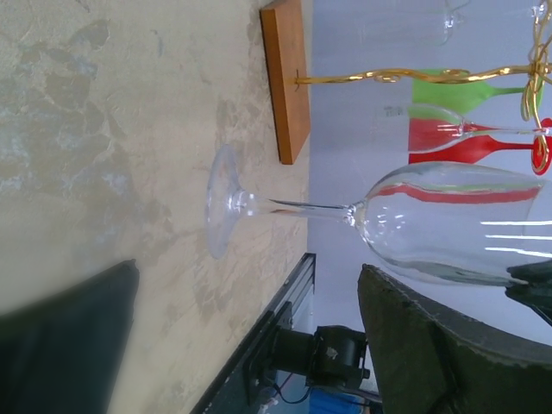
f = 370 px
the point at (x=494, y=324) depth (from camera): 74.0 cm
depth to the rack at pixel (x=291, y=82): 51.6 cm
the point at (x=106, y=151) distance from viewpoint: 22.8 cm
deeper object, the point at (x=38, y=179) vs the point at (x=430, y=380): the point at (x=38, y=179)
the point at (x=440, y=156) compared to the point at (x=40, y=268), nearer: the point at (x=40, y=268)
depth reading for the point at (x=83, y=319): 9.9 cm
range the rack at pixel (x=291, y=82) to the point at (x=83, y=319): 47.0 cm
